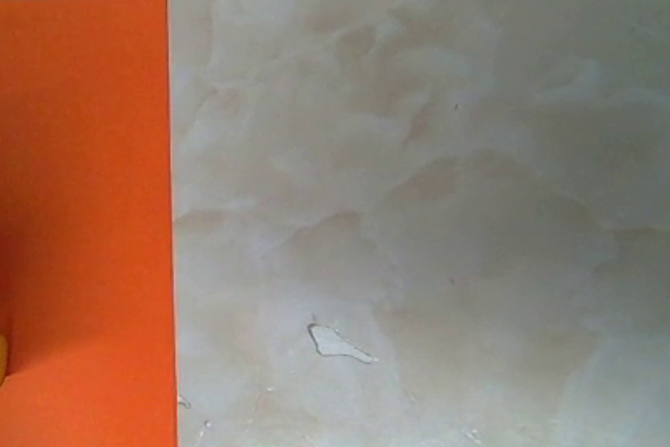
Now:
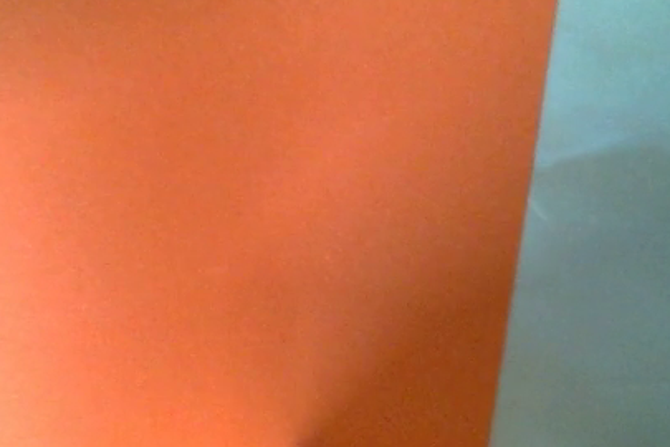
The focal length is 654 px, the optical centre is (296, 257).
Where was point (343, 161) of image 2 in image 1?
[108, 231]
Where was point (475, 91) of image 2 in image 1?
[147, 199]
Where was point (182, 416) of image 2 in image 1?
[45, 380]
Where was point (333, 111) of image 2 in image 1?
[103, 212]
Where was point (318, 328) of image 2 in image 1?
[104, 307]
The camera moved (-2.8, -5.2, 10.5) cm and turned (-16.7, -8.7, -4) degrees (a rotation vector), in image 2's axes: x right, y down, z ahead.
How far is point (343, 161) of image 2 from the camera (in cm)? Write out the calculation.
Match in image 1: (108, 231)
Lens distortion: small
Corrected for the turn = (108, 231) rotated by (16.7, 8.7, 4) degrees = (214, 26)
Parallax in y = 26 - 161 = -135 px
Pixels from centre = 26 - 257 = -231 px
Depth = (focal length * move down - pixels from centre * move ahead) / parallax = (654 * (-5.2) - (-231) * 10.5) / (-135) = (-3400.8 - (-2425.5)) / (-135) = -975.3 / (-135) = 7.2 cm
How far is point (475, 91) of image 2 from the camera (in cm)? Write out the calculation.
Match in image 1: (147, 199)
Lens distortion: small
Corrected for the turn = (147, 199) rotated by (16.7, 8.7, 4) degrees = (254, -8)
Parallax in x = 254 - 475 = -221 px
Pixels from centre = 254 - 296 = -42 px
Depth = (focal length * move right - pixels from centre * move ahead) / parallax = (654 * (-2.8) - (-42) * 10.5) / (-221) = (-1831.2 - (-441)) / (-221) = -1390.2 / (-221) = 6.3 cm
